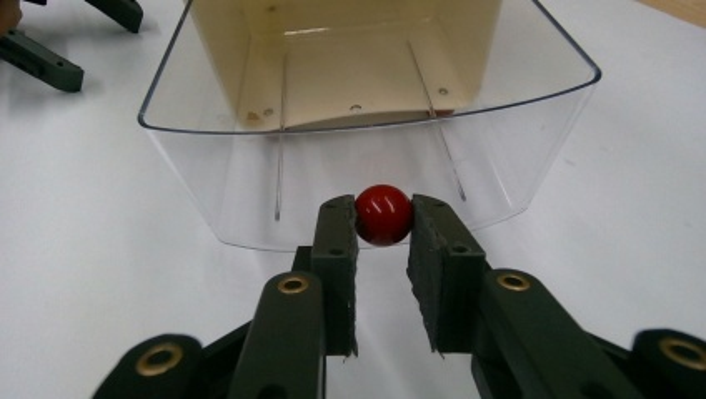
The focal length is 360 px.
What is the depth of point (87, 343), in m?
0.141
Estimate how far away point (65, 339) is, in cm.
14.3
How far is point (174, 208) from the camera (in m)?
0.180
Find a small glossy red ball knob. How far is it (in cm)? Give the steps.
Pixel: (383, 205)
Endpoints: (383, 185), (383, 245)
Apparent size = 245 − 185 = 60 px
True size ≈ 1.7 cm
Distance from the camera = focal length × true size ÷ apparent size = 360 × 1.7 ÷ 60 = 10.2 cm
